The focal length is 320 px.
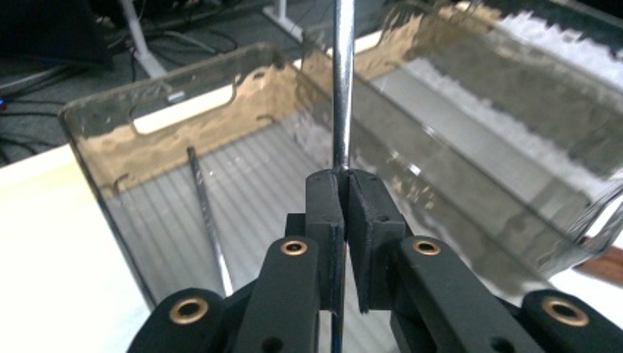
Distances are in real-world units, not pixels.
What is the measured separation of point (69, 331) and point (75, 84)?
4.851 ft

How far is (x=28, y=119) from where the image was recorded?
118.2 cm

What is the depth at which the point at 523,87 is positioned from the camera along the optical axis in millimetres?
294

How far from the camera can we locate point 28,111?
120.7 centimetres

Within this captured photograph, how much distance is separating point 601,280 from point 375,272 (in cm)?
26.9

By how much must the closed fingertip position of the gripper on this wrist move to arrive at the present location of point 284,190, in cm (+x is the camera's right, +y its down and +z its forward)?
(-3.2, 0.4, 14.9)

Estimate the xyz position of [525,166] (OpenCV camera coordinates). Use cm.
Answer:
(20.8, -0.9, 30.8)

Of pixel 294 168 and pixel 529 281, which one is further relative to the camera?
pixel 294 168

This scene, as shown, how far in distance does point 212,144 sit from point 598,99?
1.133ft

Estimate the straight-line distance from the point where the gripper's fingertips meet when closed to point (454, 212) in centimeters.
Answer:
9.8

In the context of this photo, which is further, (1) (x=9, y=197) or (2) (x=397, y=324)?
(1) (x=9, y=197)

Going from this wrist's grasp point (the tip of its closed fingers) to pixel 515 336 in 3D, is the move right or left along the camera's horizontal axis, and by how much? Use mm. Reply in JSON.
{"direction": "right", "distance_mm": 22}

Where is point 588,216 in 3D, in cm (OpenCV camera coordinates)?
(22.1, 3.2, 25.3)

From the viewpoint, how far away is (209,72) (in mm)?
244

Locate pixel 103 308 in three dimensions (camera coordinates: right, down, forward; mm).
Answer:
(-131, 83, 200)

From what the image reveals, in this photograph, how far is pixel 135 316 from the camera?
19.8 cm

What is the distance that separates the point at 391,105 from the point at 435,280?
0.605ft

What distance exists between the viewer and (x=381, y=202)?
0.289 ft

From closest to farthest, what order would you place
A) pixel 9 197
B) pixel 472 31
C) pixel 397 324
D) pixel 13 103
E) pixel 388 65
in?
pixel 397 324, pixel 9 197, pixel 472 31, pixel 388 65, pixel 13 103

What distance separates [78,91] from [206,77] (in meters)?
1.387

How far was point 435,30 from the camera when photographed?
1.112ft

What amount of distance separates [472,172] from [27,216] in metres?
0.311

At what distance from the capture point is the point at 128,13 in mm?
1283

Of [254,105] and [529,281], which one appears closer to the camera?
[529,281]

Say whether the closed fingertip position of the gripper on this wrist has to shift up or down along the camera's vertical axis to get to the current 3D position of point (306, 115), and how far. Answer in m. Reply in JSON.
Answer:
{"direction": "up", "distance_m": 0.057}

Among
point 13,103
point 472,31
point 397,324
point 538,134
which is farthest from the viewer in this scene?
point 13,103

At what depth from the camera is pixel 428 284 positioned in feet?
0.198
